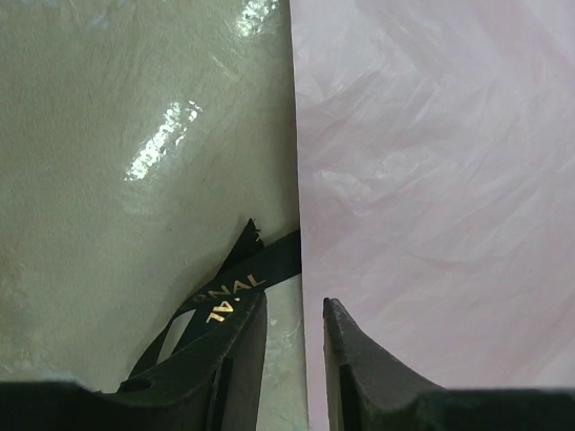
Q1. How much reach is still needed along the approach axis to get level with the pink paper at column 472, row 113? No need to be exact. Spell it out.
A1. Seventy-seven millimetres

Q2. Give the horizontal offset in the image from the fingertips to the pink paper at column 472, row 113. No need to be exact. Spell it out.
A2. Seventy-six millimetres right

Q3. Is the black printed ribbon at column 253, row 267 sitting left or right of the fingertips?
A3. Left

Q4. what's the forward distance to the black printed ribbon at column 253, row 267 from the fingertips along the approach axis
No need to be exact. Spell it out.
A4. Thirty-eight millimetres

